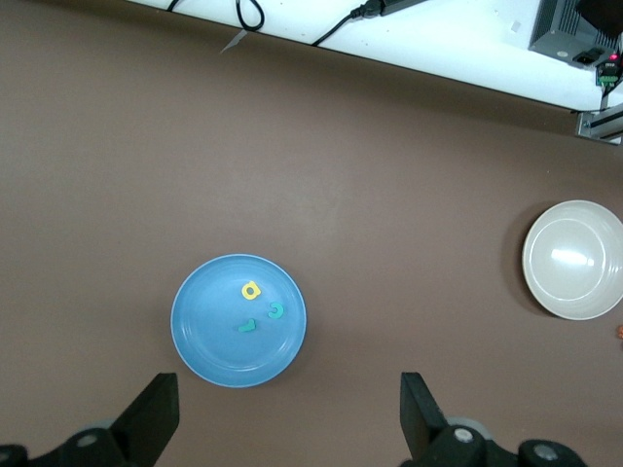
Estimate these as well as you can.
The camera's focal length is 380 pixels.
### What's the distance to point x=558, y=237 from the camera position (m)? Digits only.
0.636

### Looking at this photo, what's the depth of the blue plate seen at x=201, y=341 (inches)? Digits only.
22.4

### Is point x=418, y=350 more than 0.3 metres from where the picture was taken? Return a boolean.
true

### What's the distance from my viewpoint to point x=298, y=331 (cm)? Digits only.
57.2

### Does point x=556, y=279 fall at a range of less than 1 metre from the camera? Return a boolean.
true

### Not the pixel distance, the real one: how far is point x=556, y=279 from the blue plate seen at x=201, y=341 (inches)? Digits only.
23.2

